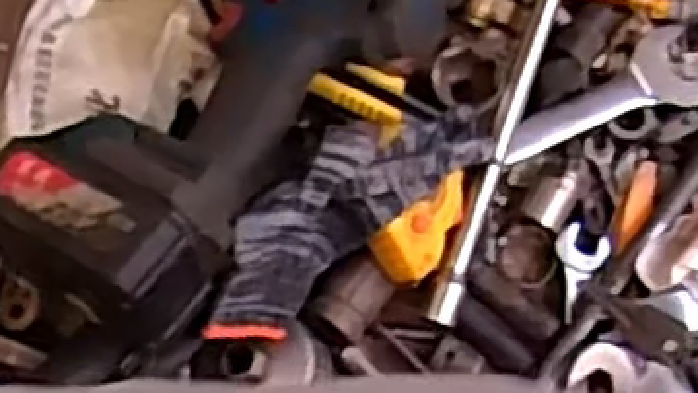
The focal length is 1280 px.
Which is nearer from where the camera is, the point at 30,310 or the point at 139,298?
the point at 139,298

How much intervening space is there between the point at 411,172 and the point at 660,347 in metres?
0.164

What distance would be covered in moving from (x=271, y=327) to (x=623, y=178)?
22.3 centimetres

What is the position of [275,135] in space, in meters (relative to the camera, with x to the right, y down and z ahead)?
(-0.037, -0.031, 0.648)

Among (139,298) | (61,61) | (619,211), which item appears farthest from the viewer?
(619,211)

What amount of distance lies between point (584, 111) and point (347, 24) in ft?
0.523

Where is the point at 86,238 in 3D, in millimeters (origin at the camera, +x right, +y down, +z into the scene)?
(-116, 19, 578)

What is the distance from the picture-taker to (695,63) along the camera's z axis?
2.393 ft

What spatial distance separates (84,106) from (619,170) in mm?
297

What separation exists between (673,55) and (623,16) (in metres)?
0.037

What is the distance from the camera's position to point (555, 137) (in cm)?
72.6

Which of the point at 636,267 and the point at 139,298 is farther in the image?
the point at 636,267

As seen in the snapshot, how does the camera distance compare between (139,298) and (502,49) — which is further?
(502,49)

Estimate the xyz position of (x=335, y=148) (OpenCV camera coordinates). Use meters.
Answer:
(-0.006, -0.023, 0.625)

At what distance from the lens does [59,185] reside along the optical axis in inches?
23.87

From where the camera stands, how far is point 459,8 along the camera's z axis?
73.7cm

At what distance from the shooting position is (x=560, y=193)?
714 millimetres

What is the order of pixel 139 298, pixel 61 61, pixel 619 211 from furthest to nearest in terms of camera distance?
pixel 619 211
pixel 61 61
pixel 139 298

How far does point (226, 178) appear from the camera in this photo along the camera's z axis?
61.6 centimetres

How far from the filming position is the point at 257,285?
64.3 centimetres

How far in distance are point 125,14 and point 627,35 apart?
290mm

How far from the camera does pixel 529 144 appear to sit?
0.724m

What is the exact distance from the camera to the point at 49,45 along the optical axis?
0.645 metres
